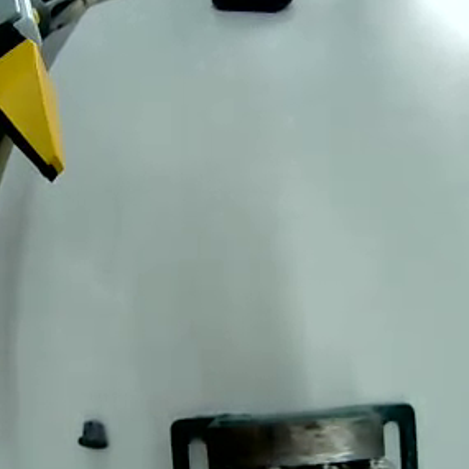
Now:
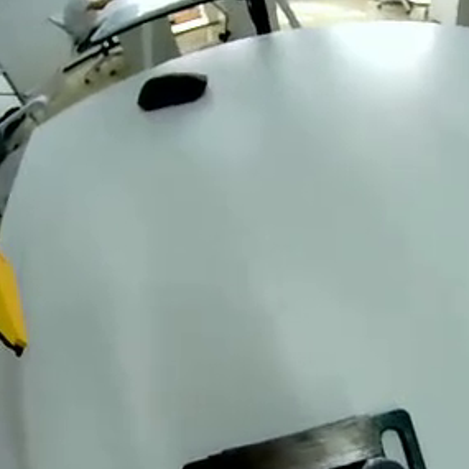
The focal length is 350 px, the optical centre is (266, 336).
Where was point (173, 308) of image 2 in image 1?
[210, 219]
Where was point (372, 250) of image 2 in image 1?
[429, 217]
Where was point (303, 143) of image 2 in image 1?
[381, 87]
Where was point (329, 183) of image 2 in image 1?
[401, 135]
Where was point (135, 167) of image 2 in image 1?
[195, 63]
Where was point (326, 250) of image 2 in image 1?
[384, 202]
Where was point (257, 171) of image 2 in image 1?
[328, 101]
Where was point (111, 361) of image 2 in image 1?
[130, 261]
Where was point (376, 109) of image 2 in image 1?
[461, 78]
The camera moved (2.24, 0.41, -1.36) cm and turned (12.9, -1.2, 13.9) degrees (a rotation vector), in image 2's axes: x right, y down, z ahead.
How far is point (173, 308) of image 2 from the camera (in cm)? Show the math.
In image 1: (210, 219)
Lens distortion: too large to triangulate
Depth by eye ≈ 23.9 cm
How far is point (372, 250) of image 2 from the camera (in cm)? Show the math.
In image 1: (429, 217)
Lens distortion: too large to triangulate
Depth by eye ≈ 23.6 cm
